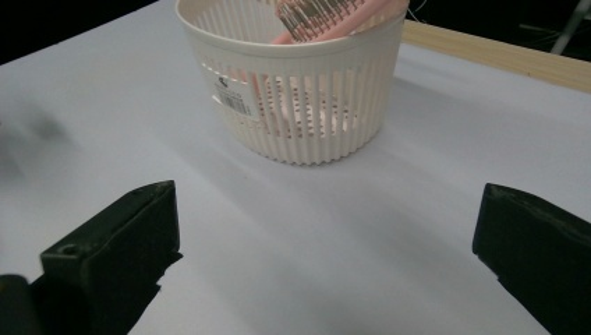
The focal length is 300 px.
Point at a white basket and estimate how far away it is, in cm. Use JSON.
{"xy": [300, 94], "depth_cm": 17.6}
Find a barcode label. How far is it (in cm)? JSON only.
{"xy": [233, 92], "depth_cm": 19.7}
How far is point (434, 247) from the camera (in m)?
0.182
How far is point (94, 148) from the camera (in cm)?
27.4
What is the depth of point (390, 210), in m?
0.201
